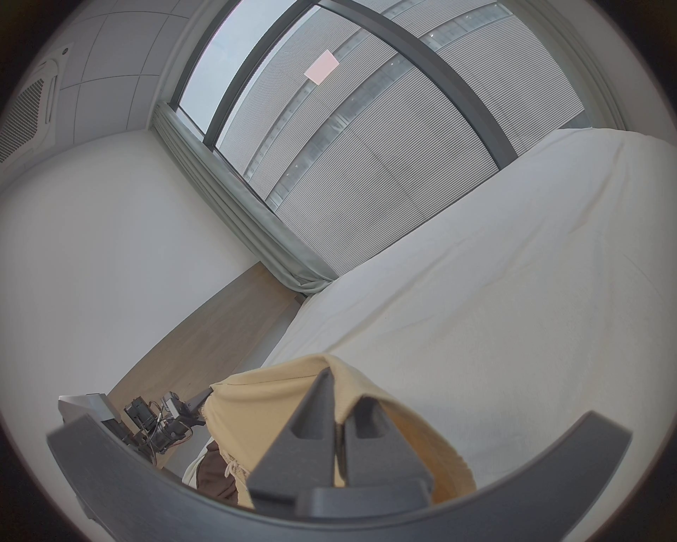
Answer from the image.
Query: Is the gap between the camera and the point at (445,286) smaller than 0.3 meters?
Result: no
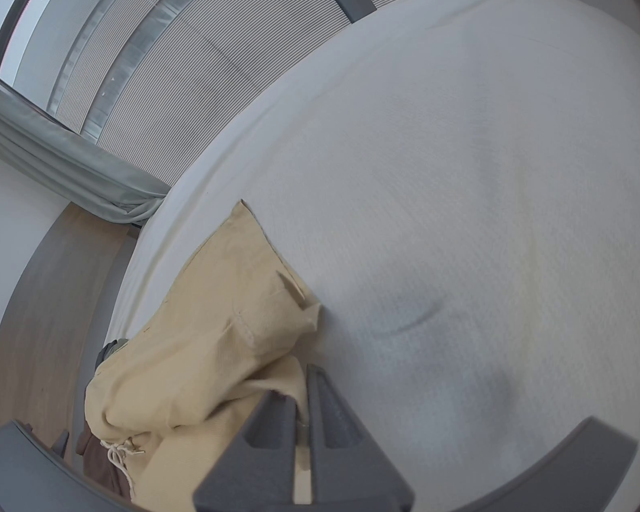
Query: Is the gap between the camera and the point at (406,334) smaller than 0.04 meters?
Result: no
